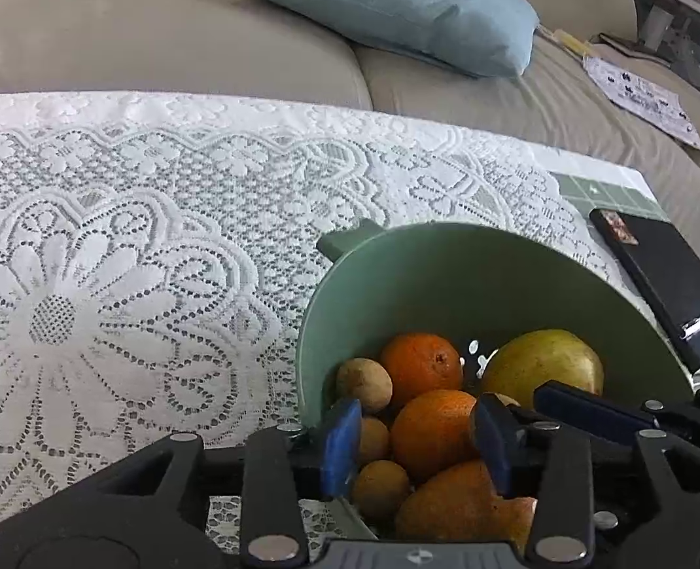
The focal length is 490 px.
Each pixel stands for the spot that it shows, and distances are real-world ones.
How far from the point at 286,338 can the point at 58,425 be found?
136 millimetres

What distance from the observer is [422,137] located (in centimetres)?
48.5

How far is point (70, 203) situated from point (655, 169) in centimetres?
83.3

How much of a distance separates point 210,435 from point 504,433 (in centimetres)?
15.6

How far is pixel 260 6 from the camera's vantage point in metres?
0.644

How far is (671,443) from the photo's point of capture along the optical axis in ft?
0.269

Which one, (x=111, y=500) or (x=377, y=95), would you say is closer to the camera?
(x=111, y=500)

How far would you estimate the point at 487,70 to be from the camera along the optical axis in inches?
24.05

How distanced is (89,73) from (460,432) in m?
0.507

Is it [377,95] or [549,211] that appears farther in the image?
[377,95]

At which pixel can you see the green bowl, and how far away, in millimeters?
(416,272), 240 millimeters

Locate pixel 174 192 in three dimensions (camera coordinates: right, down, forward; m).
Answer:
(-0.130, -0.067, 0.338)

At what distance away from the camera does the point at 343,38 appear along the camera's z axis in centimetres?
67.9

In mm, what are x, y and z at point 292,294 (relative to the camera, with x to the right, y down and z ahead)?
(-35, 6, 296)

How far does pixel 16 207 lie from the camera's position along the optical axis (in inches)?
11.39

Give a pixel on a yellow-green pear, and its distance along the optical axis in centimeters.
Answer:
(546, 368), 22.1 centimeters

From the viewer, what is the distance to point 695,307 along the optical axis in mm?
375

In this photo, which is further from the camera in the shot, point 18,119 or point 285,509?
point 18,119

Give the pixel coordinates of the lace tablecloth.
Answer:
[57, 259]

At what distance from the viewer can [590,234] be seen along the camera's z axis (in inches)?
17.37
